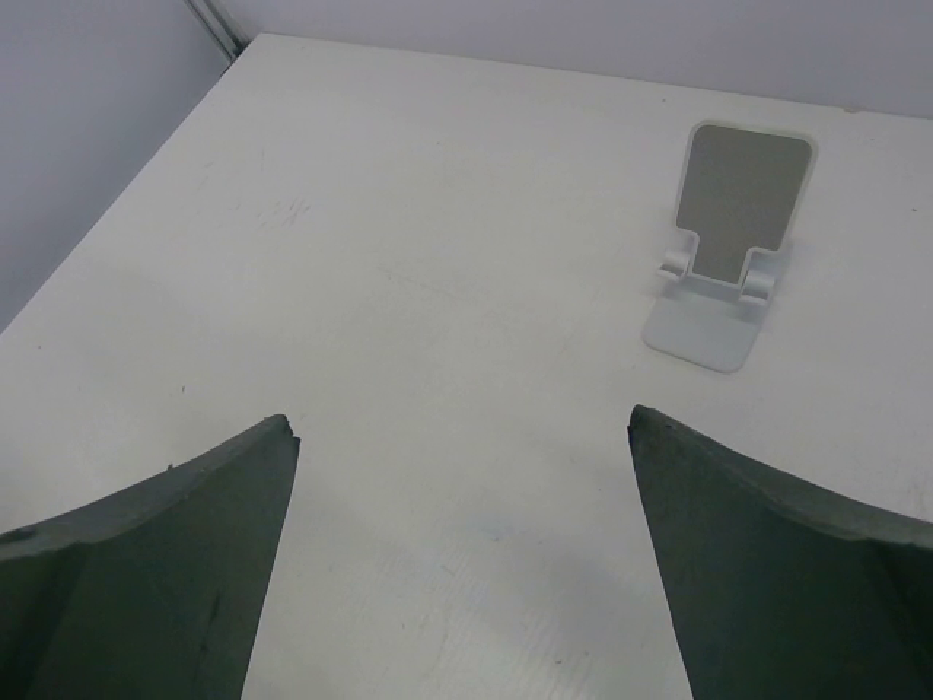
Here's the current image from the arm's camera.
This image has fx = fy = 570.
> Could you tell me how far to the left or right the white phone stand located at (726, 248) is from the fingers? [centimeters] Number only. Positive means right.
15
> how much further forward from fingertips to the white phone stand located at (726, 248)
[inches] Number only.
7
